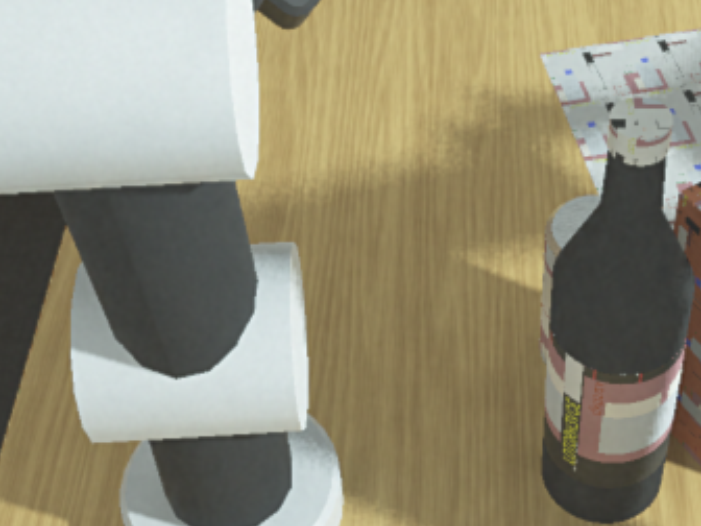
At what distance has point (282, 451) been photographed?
80.0cm

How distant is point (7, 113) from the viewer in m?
0.504

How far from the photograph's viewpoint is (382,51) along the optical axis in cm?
115.4

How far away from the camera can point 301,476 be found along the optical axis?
0.837m

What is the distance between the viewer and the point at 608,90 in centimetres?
110.2
